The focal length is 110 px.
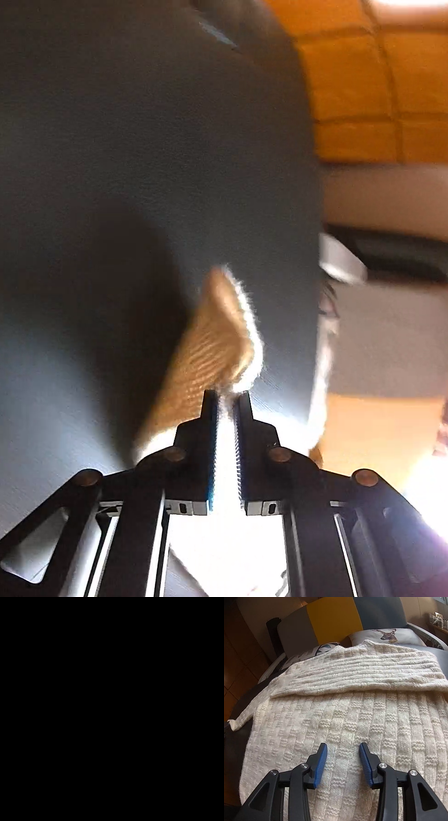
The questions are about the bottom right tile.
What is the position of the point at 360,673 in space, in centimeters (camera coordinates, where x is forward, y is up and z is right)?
(18.0, 6.5, 4.2)

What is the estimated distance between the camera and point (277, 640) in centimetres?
79.2

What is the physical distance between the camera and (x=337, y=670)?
0.209 metres

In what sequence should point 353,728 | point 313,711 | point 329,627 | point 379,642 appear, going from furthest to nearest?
point 329,627 > point 379,642 > point 313,711 > point 353,728

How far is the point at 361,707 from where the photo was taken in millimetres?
147

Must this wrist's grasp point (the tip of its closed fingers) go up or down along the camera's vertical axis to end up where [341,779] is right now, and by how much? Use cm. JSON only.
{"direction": "down", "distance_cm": 2.9}

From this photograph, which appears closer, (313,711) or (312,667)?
(313,711)

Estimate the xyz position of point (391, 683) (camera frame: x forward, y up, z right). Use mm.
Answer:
(140, 39, 82)

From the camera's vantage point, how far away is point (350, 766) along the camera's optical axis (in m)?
0.103

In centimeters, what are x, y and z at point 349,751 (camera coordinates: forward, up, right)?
(11.5, -4.9, 1.5)

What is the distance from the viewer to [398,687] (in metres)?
0.135

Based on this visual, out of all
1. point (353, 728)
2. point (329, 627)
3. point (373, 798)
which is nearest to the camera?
point (373, 798)

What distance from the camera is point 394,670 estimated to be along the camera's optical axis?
15.8cm

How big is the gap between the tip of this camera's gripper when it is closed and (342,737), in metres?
0.012

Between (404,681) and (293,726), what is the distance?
0.192 m

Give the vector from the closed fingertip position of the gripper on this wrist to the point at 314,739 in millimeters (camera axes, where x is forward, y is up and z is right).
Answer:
(14, 6, -38)

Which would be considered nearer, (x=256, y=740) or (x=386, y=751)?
(x=386, y=751)

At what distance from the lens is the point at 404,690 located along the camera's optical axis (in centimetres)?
13.3

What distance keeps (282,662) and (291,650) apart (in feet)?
0.462

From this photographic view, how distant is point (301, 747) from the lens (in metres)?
0.139

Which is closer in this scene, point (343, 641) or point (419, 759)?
point (419, 759)

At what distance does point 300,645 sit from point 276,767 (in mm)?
969

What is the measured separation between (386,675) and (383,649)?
121 millimetres

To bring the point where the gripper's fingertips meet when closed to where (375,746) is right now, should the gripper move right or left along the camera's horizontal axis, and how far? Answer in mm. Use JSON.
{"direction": "right", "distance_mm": 35}

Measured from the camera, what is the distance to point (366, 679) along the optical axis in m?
0.162

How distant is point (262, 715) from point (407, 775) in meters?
0.298

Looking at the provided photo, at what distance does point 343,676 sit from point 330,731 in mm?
107
